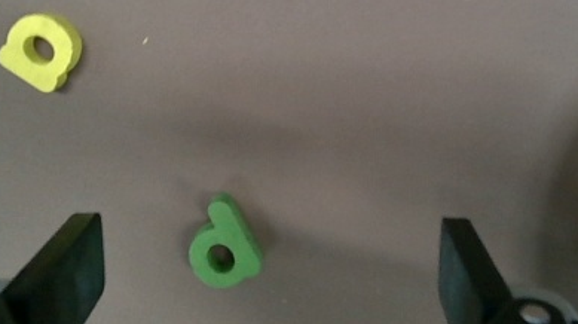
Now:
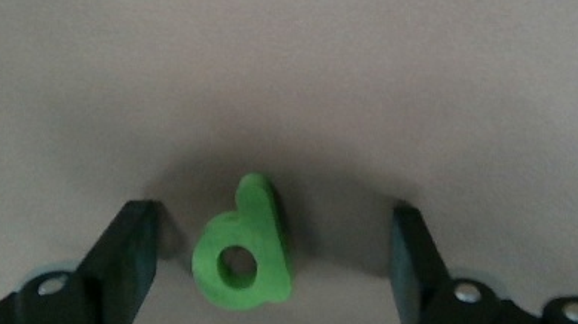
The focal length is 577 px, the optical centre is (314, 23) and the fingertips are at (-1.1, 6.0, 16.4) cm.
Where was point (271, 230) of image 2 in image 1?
[239, 232]
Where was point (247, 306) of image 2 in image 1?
[232, 283]
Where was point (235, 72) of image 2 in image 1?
[191, 128]
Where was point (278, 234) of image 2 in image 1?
[245, 234]
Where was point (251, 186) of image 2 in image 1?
[219, 206]
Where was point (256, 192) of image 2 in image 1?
[224, 209]
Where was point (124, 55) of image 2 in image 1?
[113, 133]
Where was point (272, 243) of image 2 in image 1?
[241, 240]
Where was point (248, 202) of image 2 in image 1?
[219, 216]
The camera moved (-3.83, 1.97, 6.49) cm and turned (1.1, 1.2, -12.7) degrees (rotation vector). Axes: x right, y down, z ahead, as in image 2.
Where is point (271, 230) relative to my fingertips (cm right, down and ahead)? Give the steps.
Match in image 1: (239, 232)
Lens distortion: small
Without the rotation = (239, 232) rotated by (-1.1, -1.2, 12.7) degrees = (180, 222)
Disparity in x = 180 − 271 = -91 px
Pixels from centre = 180 − 314 = -134 px
Depth = (focal length × move right − pixels from centre × move ahead) / disparity = (577 × (-3.83) − (-134) × 6.49) / (-91) = (-2209.91 − (-869.66)) / (-91) = -1340.25 / (-91) = 14.7 cm
Right of the camera = (x − centre x) × depth / focal length = (271 − 314) × 14.7 / 577 = -1.1 cm
Down from the camera = (y − centre y) × depth / focal length = (230 − 23) × 14.7 / 577 = 5.3 cm
Offset = (right, down, depth) − fingertips = (-1.1, 5.3, 14.7) − (-1.1, 6.0, 16.4) = (0.0, -0.7, -1.7) cm
Between the fingers? yes
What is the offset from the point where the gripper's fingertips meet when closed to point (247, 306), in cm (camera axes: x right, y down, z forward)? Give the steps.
Match in image 1: (232, 283)
Lens distortion: small
Without the rotation = (232, 283) rotated by (-1.1, -1.2, 12.7) degrees = (162, 271)
Disparity in x = 162 − 247 = -85 px
Pixels from centre = 162 − 314 = -152 px
Depth = (focal length × move right − pixels from centre × move ahead) / disparity = (577 × (-3.83) − (-152) × 6.49) / (-85) = (-2209.91 − (-986.48)) / (-85) = -1223.43 / (-85) = 14.4 cm
Right of the camera = (x − centre x) × depth / focal length = (247 − 314) × 14.4 / 577 = -1.7 cm
Down from the camera = (y − centre y) × depth / focal length = (306 − 23) × 14.4 / 577 = 7.1 cm
Offset = (right, down, depth) − fingertips = (-1.7, 7.1, 14.4) − (-1.1, 6.0, 16.4) = (-0.6, 1.1, -2.0) cm
Between the fingers? yes
